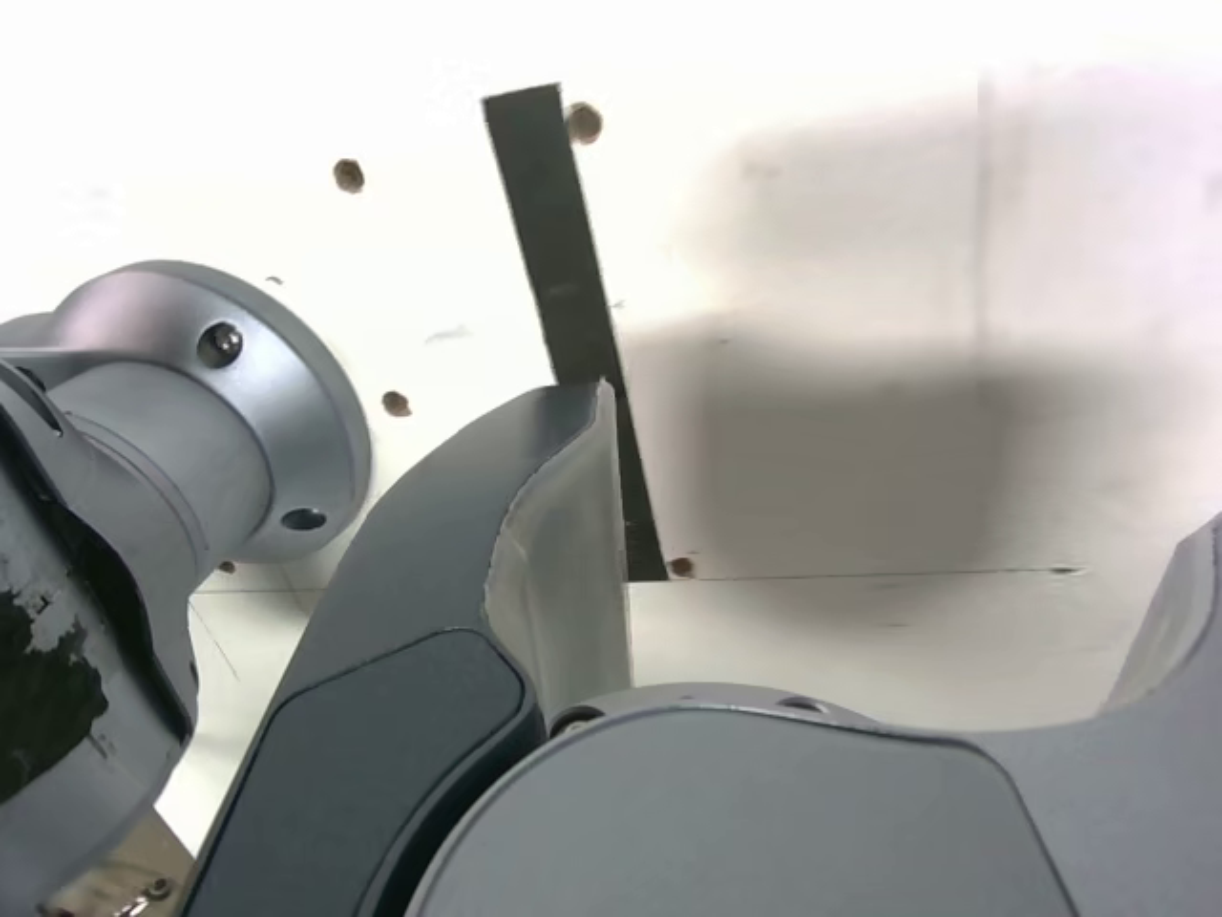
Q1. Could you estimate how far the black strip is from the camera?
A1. 18.0 centimeters, roughly.

